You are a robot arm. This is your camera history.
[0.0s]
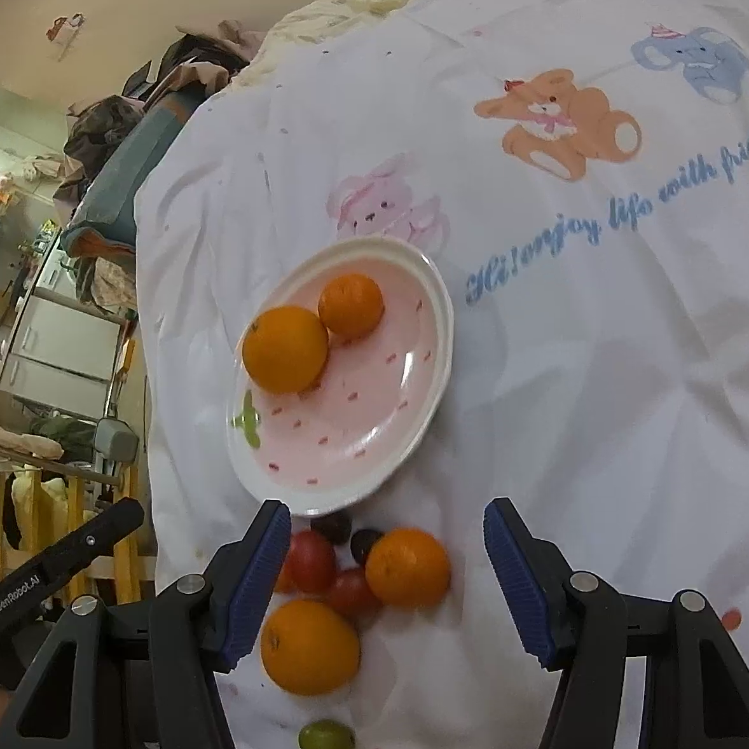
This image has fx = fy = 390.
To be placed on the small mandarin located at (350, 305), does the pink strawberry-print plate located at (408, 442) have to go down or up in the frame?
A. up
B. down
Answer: A
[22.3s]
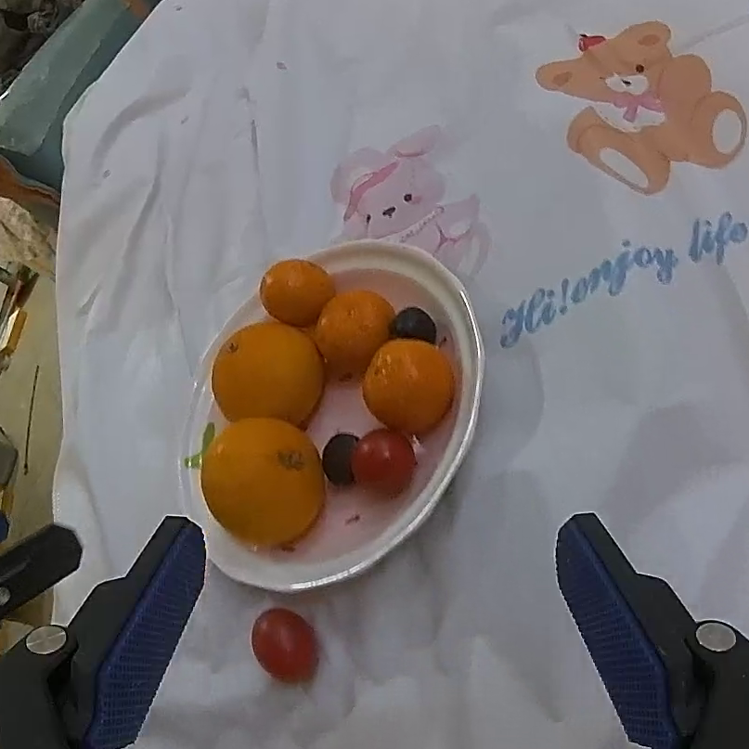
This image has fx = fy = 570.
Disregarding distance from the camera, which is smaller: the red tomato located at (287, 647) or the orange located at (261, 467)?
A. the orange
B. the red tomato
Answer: B
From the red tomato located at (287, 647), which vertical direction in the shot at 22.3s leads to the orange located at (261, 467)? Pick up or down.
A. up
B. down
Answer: A
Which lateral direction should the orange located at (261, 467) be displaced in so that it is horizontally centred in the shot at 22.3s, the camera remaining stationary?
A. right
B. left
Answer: A
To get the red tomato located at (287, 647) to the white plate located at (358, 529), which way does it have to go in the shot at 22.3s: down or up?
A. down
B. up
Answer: B
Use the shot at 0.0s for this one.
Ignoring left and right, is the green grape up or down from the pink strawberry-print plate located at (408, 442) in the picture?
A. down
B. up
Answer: A
